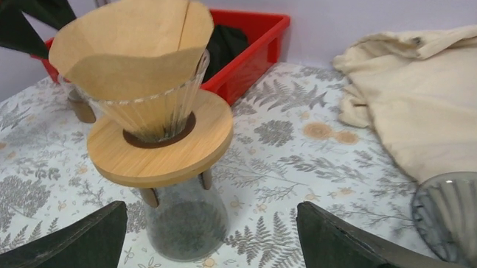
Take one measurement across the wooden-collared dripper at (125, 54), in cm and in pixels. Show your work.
Real size ≈ 10.0 cm
Edges: (60, 31), (201, 82)
Size in the image = sqrt((201 - 60)^2 + (82 - 31)^2) = 150 px
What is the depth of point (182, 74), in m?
0.194
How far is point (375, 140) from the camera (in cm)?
42.6
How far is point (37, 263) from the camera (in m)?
0.077
